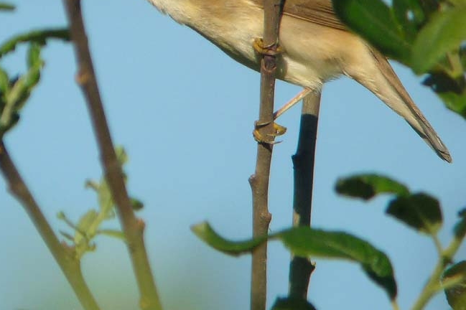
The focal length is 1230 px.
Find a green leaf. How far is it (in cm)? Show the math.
Position in the image: (341, 251)
Opposite edges: (272, 234), (393, 273)
Apparent span = sqrt((393 - 272)^2 + (273 - 234)^2) = 127 px
True span ≈ 4.1 cm
Distance = focal length * true span / apparent span = 1230 * 4.1 / 127 = 39.7 cm
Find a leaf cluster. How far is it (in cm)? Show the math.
Position in the image: (96, 216)
Opposite edges: (75, 253), (126, 154)
Apparent span = sqrt((126 - 75)^2 + (253 - 154)^2) = 111 px
True span ≈ 3.8 cm
Distance = focal length * true span / apparent span = 1230 * 3.8 / 111 = 42.1 cm
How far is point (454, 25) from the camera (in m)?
0.370
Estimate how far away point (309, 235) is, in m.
0.396
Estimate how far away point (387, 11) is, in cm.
39.7
